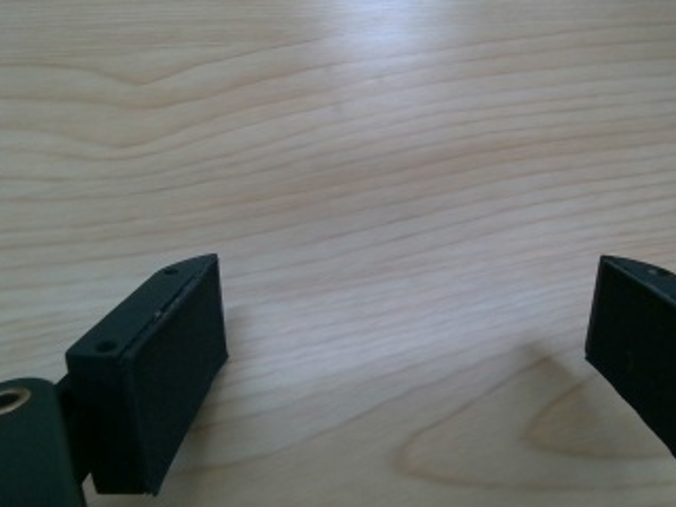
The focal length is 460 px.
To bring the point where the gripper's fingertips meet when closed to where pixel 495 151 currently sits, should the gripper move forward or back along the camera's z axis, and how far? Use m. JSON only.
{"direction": "forward", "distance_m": 0.022}

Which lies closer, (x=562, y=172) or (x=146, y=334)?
(x=146, y=334)

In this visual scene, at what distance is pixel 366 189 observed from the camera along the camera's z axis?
0.13 meters

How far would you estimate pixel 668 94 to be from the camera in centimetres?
14.7

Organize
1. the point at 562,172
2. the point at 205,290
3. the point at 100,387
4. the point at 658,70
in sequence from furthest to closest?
the point at 658,70
the point at 562,172
the point at 205,290
the point at 100,387

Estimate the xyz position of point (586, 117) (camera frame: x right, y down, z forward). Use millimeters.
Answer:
(80, -44, 142)

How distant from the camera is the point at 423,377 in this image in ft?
0.34

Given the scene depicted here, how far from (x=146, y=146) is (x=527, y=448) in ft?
0.41

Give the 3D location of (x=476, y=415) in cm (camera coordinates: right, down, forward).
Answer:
(3.1, 3.6, 10.0)

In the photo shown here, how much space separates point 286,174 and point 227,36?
59 mm

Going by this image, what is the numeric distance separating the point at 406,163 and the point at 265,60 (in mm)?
59

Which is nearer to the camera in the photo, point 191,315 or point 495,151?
point 191,315

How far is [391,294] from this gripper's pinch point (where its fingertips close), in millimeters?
4

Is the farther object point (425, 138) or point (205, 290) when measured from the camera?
point (425, 138)

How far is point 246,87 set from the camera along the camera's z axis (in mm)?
144

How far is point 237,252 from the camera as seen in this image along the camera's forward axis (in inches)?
4.66

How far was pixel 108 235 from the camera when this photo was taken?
0.12m

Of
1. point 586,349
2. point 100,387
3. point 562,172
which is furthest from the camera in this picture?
point 562,172

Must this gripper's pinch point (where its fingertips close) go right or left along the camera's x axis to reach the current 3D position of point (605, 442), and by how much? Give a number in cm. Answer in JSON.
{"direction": "right", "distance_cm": 4.2}

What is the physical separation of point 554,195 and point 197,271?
0.10m

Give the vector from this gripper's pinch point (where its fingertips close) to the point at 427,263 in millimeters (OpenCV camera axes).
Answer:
(7, -5, 5)

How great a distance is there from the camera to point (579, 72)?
0.15 meters

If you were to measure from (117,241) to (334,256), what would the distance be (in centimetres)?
5.5

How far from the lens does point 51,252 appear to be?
11.7 centimetres

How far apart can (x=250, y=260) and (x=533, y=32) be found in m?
0.13

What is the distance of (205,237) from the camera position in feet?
0.40

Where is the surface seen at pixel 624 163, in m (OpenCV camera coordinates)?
(0.087, -0.027, 0.133)
